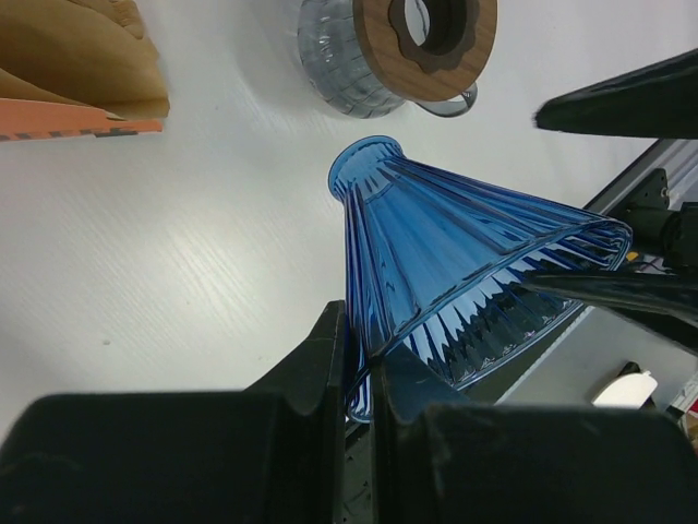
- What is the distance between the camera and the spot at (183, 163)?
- The z-distance from the camera to the spot at (183, 163) is 30.0 cm.
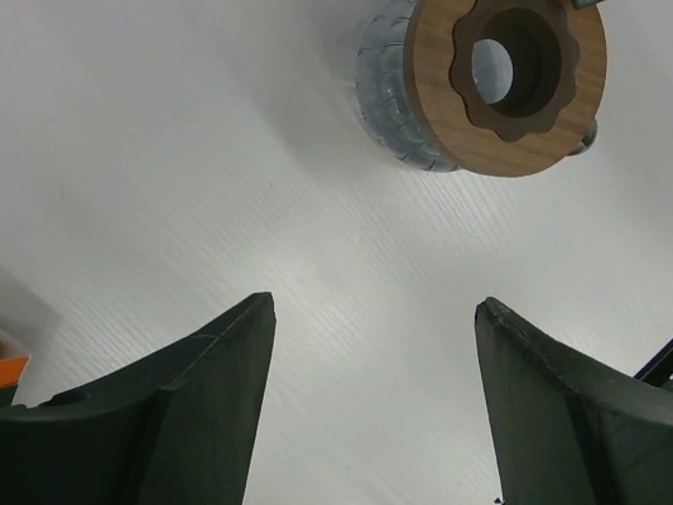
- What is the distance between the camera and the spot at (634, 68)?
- The z-distance from the camera to the spot at (634, 68) is 34.5 cm.
